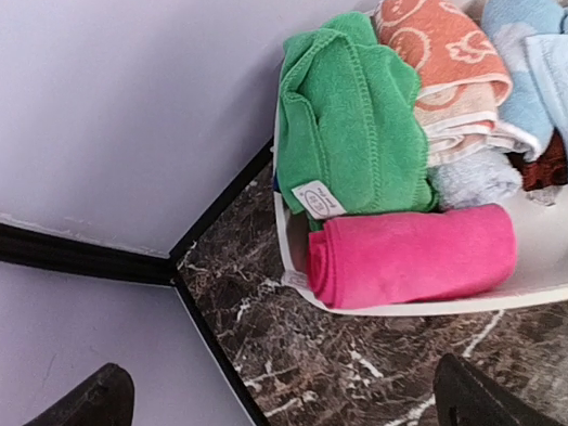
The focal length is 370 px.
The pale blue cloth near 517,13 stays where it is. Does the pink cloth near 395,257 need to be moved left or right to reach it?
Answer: Right.
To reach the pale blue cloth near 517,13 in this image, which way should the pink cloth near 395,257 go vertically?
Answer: Up.
